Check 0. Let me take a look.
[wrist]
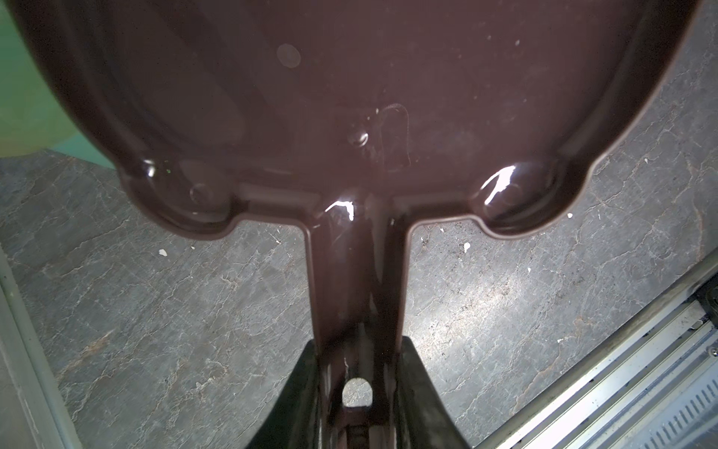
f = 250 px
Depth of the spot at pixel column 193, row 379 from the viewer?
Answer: 28.6 centimetres
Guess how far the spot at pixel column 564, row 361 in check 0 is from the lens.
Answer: 32.7 centimetres
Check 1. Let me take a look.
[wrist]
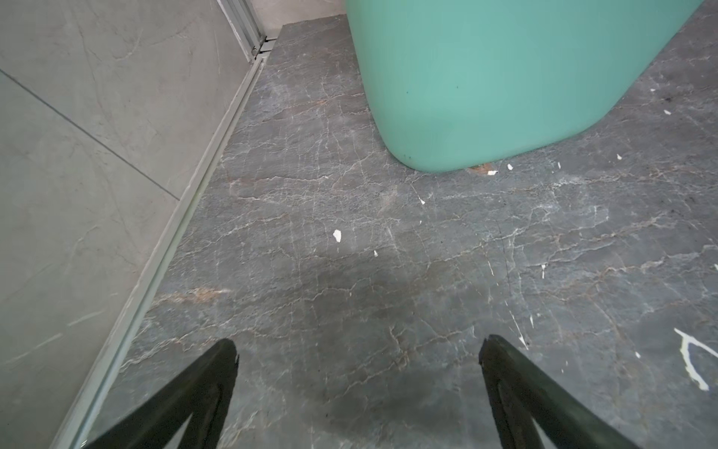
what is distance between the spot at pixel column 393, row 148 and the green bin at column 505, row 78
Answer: 8.4 centimetres
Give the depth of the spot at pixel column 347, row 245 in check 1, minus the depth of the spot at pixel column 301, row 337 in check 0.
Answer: -10.9 centimetres
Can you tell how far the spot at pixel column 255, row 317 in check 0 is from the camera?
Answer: 30.1 centimetres
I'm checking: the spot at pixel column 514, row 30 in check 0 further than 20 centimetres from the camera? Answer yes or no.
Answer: no
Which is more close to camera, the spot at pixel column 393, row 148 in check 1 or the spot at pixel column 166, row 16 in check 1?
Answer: the spot at pixel column 393, row 148 in check 1
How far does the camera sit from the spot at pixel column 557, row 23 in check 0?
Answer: 6.5 centimetres
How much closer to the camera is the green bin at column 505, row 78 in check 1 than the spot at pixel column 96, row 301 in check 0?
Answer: 15.6 centimetres
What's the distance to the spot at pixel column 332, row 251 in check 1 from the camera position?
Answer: 19.4 centimetres
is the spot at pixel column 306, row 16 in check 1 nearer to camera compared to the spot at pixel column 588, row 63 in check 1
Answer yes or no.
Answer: no
